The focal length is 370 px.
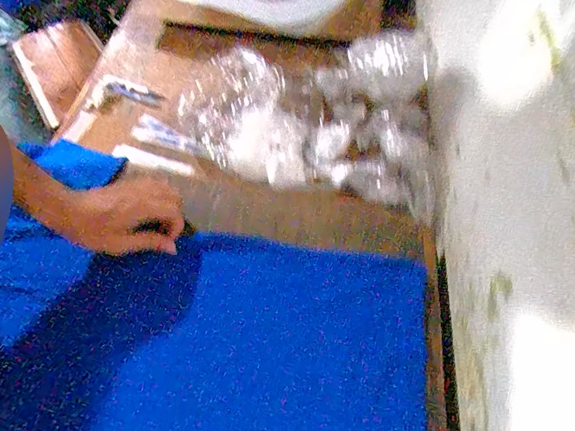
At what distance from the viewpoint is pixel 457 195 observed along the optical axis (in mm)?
455

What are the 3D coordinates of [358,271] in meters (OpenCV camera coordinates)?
(0.085, 0.067, 0.440)

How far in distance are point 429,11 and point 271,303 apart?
47.0 centimetres

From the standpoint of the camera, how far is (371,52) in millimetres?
627

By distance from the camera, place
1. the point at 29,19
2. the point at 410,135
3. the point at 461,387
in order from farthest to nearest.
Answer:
the point at 29,19 → the point at 410,135 → the point at 461,387

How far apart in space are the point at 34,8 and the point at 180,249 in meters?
1.34

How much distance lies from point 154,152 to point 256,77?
0.672ft

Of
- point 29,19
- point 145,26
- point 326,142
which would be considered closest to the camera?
point 326,142

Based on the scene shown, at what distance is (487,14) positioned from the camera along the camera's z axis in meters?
0.51

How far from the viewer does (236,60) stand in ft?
2.02

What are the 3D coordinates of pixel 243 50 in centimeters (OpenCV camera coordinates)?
(-7.2, -27.0, 60.4)

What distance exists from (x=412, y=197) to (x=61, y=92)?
991 millimetres

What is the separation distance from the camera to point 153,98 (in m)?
0.64

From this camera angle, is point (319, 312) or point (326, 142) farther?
point (326, 142)

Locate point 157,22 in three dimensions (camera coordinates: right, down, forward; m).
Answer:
(-0.251, -0.374, 0.711)

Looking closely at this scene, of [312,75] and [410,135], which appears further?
[312,75]

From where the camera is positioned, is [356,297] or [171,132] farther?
[171,132]

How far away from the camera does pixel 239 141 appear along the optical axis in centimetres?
57.8

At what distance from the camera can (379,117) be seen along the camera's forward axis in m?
0.56

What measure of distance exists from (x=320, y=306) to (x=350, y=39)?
48.6 centimetres

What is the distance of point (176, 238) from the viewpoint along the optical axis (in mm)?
434

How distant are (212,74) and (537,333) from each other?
0.59 meters

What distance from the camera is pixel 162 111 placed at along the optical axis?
619 millimetres
